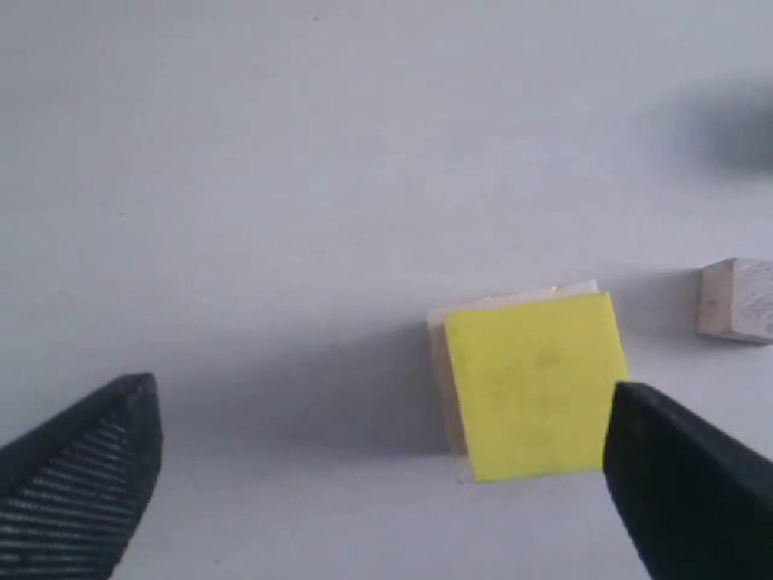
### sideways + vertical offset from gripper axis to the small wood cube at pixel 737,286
right 17.7 centimeters, then down 4.6 centimeters

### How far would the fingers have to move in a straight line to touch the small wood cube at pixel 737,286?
25.6 centimeters

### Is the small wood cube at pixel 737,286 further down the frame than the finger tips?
no

